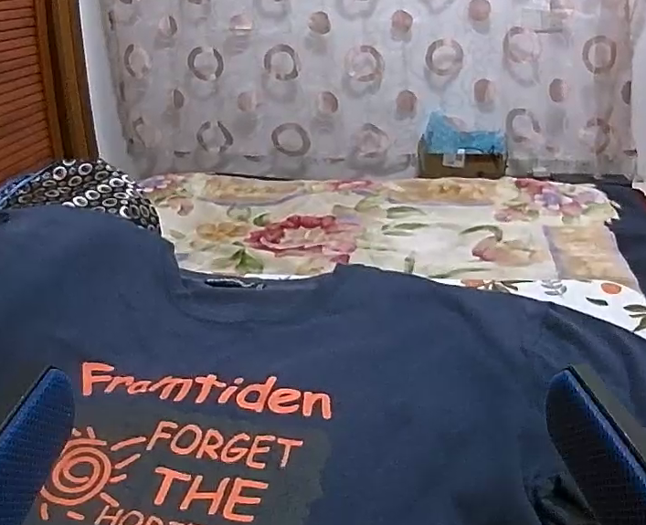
I need the actual distance from the point at column 494, row 247 to the floral quilt located at column 387, row 225, not the on-screen one.

I get 0.246 m.

Let me know how far beyond the point at column 173, row 403 the floral quilt located at column 387, row 225 sits along the viewing direction.

The floral quilt located at column 387, row 225 is farther by 0.903 m.

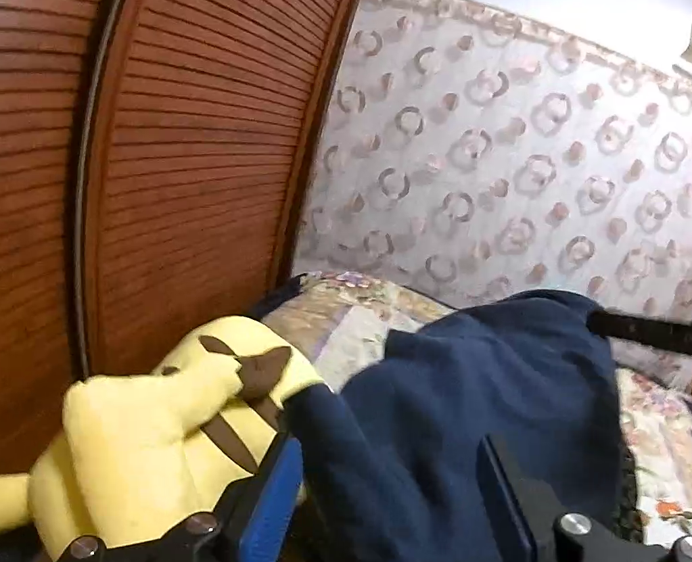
I need the actual distance from the yellow plush toy located at column 149, row 450 to the brown slatted wardrobe doors located at column 61, row 159, not the on-screen one.

I get 0.341 m.

Let me know how far beyond the yellow plush toy located at column 149, row 450 the point at column 536, row 71 sits along the viewing direction.

The point at column 536, row 71 is farther by 1.295 m.

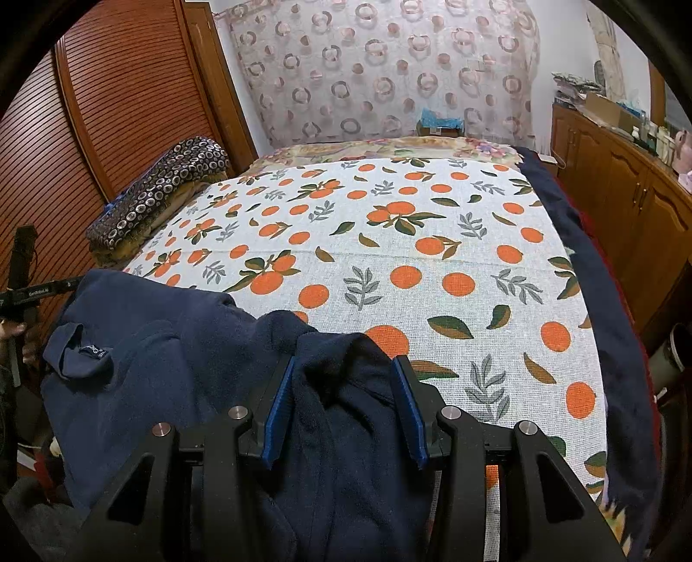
I need the actual distance from the point at column 359, row 362 to the point at column 340, row 70, not the on-screen one.

I get 2.122 m.

Let me know how far beyond the point at column 240, row 470 the point at column 382, row 71 sits along the viewing direction.

The point at column 382, row 71 is farther by 1.321 m.

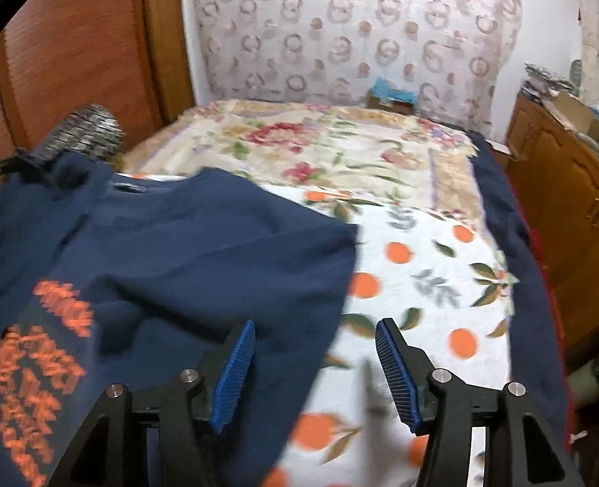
I need the actual distance from the orange-print sheet located at column 439, row 272 to the point at column 336, row 204, not the on-screen one.

I get 0.099 m.

